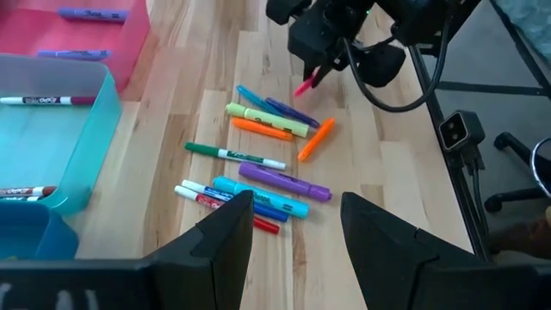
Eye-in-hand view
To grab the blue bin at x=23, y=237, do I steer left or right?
That's left.
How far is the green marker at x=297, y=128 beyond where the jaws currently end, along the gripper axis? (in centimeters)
Looks like 28.6cm.
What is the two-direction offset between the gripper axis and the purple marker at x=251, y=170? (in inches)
Go 1.7in left and 3.2in down.
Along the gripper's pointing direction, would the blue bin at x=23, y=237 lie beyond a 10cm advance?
yes
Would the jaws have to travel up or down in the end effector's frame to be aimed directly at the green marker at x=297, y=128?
The gripper should go down.
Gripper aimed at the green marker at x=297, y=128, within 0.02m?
no
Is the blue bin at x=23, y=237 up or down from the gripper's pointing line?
Go down.
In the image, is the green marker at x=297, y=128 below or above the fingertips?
In the image, the green marker at x=297, y=128 is above the fingertips.
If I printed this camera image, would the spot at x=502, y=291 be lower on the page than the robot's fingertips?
Yes.
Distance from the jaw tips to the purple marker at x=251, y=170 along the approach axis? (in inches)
Looks like 9.0in.
